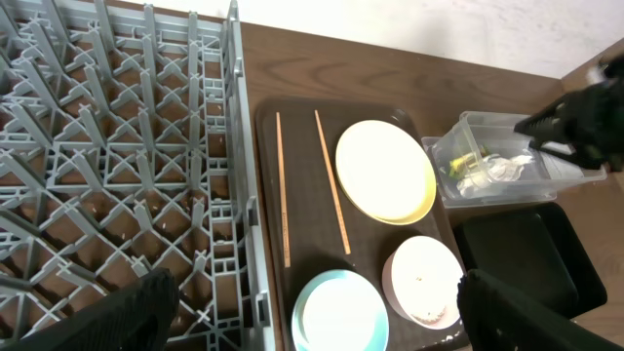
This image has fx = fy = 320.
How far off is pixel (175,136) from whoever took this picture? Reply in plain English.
42.0 cm, roughly.
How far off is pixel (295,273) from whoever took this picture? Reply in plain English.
41.0 cm, roughly.
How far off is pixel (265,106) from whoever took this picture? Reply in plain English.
50.3 cm, roughly.
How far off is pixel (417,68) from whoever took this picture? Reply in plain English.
69.3 cm, roughly.
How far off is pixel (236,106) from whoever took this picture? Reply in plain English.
39.3 cm, roughly.
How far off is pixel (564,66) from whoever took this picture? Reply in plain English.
86.3 cm, roughly.
